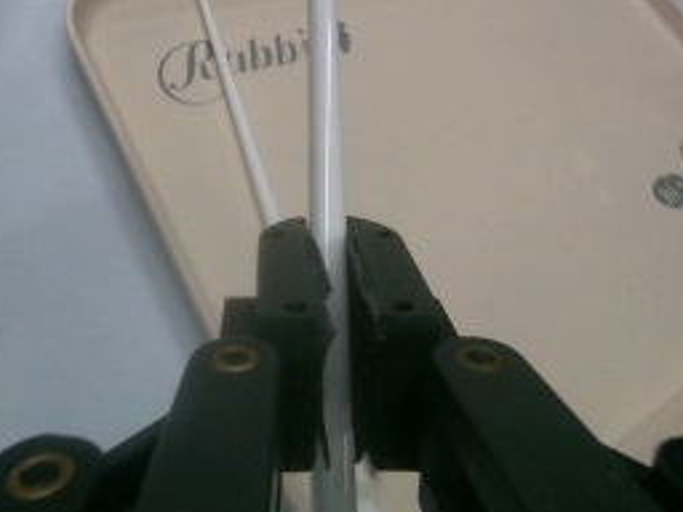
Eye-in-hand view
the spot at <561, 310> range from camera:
26.0 centimetres
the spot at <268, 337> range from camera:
7.8 centimetres
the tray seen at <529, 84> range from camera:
31.6 centimetres
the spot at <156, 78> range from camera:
22.1 centimetres
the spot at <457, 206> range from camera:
25.9 centimetres
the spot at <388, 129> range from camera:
26.1 centimetres
